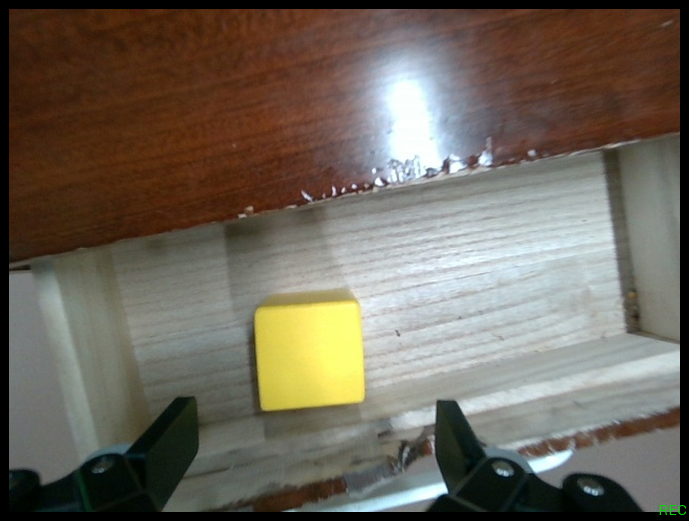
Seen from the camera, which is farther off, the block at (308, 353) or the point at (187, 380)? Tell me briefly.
The point at (187, 380) is deeper.

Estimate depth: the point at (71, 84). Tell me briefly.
14.4 centimetres, roughly.

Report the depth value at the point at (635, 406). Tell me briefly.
Maybe 18.8 centimetres.

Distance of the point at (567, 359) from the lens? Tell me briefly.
23.4 centimetres.

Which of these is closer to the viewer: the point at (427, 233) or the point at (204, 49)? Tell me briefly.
It looks like the point at (204, 49) is nearer.

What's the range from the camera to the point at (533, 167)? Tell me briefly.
24.5 centimetres from the camera.

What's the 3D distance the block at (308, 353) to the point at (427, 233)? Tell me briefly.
My estimate is 10.3 centimetres.

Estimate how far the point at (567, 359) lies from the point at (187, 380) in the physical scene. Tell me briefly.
22.1 centimetres

